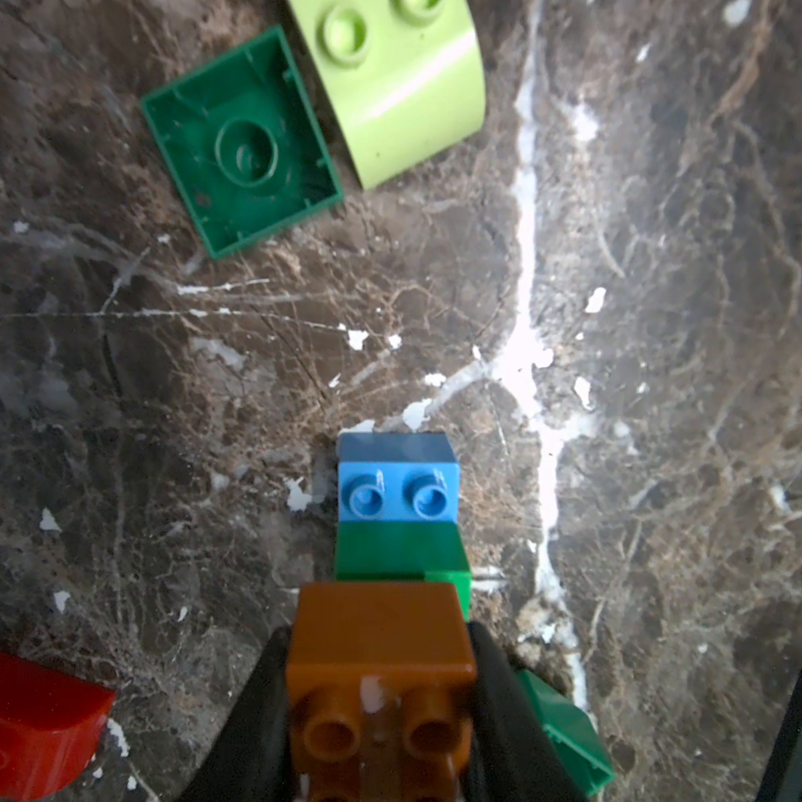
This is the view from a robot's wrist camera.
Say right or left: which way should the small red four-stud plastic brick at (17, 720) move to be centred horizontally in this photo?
right
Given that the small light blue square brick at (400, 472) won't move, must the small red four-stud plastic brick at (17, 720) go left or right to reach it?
right
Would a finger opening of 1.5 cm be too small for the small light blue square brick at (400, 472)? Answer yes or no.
yes
